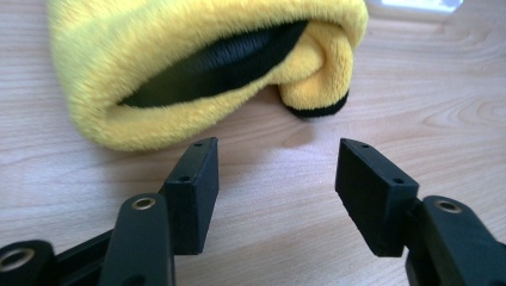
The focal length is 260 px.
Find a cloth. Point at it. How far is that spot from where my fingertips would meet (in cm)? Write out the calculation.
Where the fingertips would meet: at (275, 160), depth ≈ 11.4 cm
Cloth: at (197, 61), depth ≈ 9.8 cm
Ahead = object depth - fingertip depth = 9.8 - 11.4 = -1.6 cm
Right of the fingertips ≈ -3.1 cm
Down from the fingertips ≈ -3.8 cm
Straight-line distance = √(ahead² + right² + down²) = √((-1.6)² + (-3.1)² + (-3.8)²) = 5.2 cm
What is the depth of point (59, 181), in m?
0.111
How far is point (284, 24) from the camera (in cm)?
10.6
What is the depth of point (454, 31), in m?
0.321
